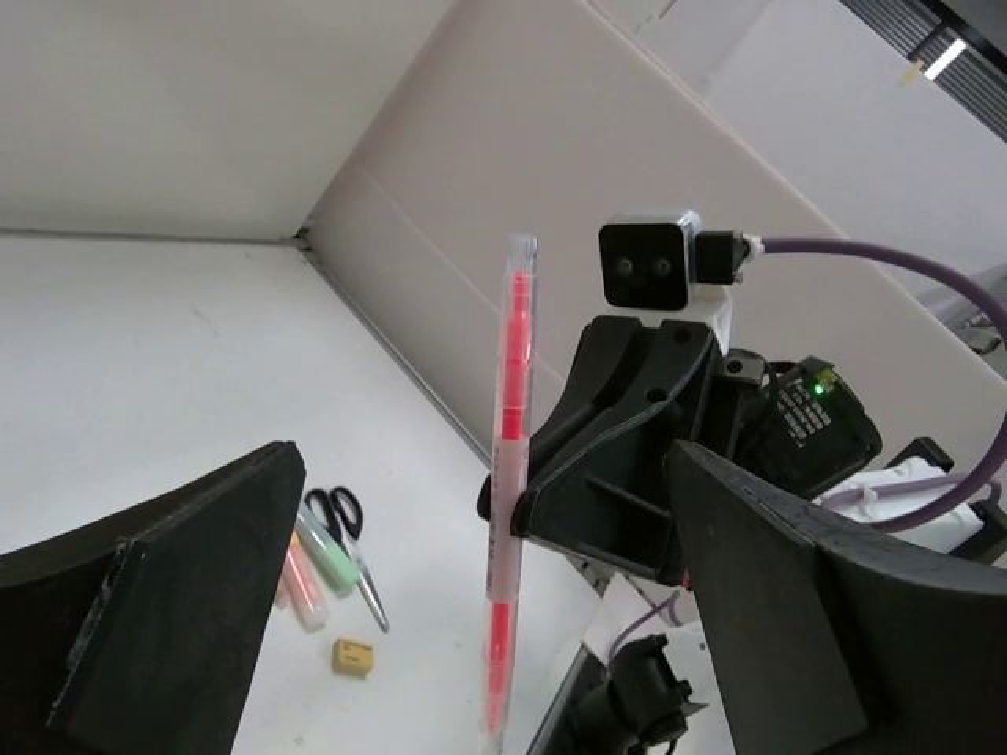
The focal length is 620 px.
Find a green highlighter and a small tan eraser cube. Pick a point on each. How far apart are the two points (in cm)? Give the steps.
Green highlighter: pixel (326, 551), depth ≈ 57.3 cm
Small tan eraser cube: pixel (354, 655), depth ≈ 51.8 cm
Offset across the image ≈ 8.4 cm
Depth offset = 57.3 - 51.8 = 5.5 cm
Straight-line distance = √(offset across the image² + depth offset²) = √(8.4² + 5.5²) = 10.0 cm
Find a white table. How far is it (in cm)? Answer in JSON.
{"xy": [143, 348], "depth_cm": 60.5}
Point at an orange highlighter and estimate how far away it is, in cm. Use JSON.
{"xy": [295, 578], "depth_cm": 53.6}
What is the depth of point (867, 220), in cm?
187.5
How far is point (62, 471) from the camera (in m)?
0.47
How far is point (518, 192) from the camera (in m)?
0.86
